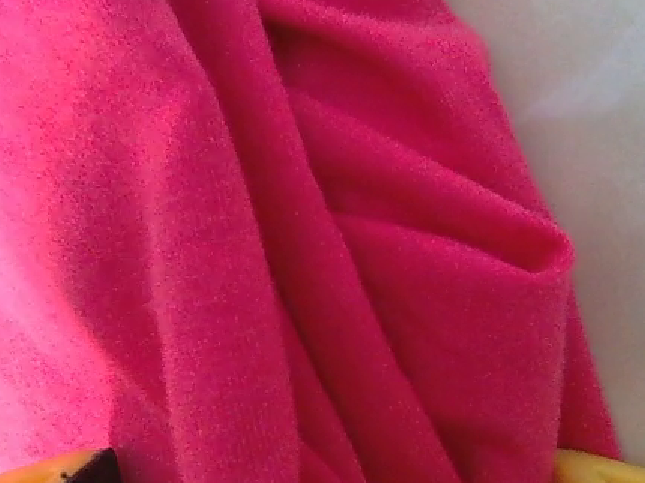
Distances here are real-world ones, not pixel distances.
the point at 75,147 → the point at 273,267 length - 3.8 cm
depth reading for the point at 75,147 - 9.4 cm
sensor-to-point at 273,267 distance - 9.0 cm
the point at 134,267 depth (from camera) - 9.4 cm
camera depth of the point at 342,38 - 8.5 cm
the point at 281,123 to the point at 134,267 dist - 3.3 cm
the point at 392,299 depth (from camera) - 8.6 cm
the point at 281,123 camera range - 8.8 cm
